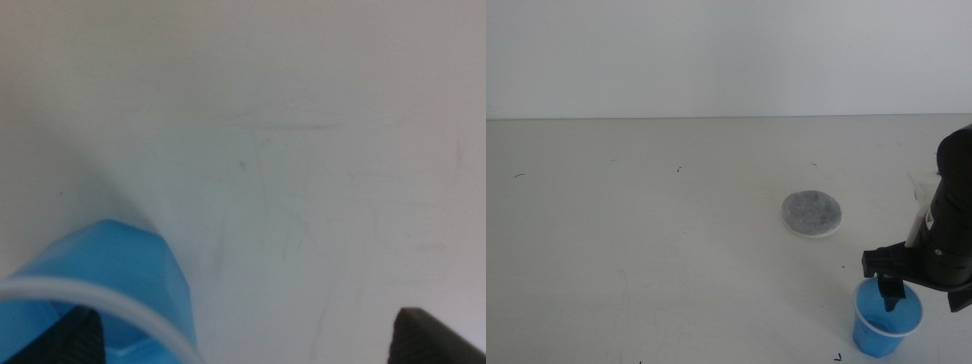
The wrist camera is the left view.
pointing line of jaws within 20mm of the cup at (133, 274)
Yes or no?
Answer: no
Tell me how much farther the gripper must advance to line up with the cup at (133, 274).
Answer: approx. 3.7cm
